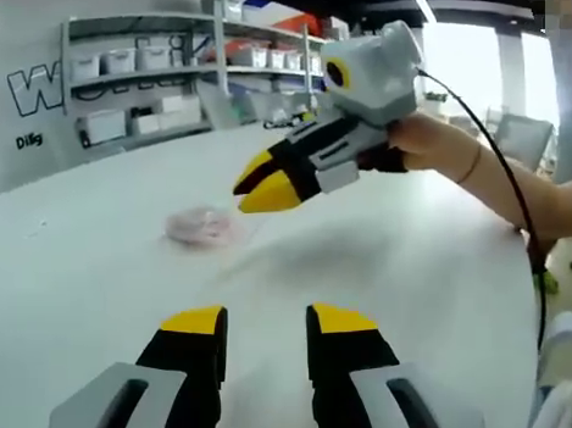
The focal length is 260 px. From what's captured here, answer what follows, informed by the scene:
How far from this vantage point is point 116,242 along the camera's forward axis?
11.23 inches

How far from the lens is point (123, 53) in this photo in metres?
1.715

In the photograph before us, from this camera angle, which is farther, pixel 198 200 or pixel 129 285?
pixel 198 200

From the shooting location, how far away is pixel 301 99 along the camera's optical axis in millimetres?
3231

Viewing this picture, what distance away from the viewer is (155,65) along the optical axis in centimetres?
197.7

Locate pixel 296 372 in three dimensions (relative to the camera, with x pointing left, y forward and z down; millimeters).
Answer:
(-9, 143, 101)

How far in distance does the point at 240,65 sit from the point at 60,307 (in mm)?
3224

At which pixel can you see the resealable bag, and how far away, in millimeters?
(200, 226), 312 millimeters

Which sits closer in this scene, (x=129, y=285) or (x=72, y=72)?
(x=129, y=285)

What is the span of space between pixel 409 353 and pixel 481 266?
5.70 inches

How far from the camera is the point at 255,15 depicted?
303.5cm

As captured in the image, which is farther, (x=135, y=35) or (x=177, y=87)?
(x=177, y=87)

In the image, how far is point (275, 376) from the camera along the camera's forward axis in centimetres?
14.1

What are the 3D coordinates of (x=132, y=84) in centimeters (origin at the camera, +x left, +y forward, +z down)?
(171.5, 227.0, -143.4)

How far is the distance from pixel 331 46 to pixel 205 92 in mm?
1878

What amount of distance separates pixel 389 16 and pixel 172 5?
12.937 ft

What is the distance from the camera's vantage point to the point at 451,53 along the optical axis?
3458mm

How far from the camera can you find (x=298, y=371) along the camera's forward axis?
14.4 cm
